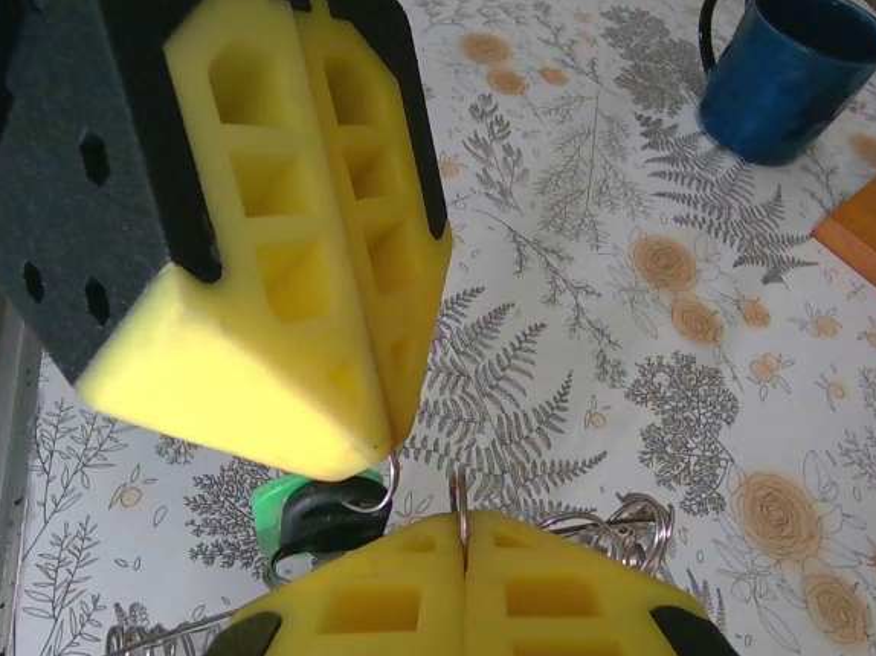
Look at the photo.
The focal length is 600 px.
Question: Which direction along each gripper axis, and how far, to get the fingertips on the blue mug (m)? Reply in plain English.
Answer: 0.200 m to the right, 0.058 m up and 0.312 m forward, gripper frame.

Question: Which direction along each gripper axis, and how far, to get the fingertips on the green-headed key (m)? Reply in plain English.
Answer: 0.029 m to the left, 0.002 m up and 0.007 m forward, gripper frame.

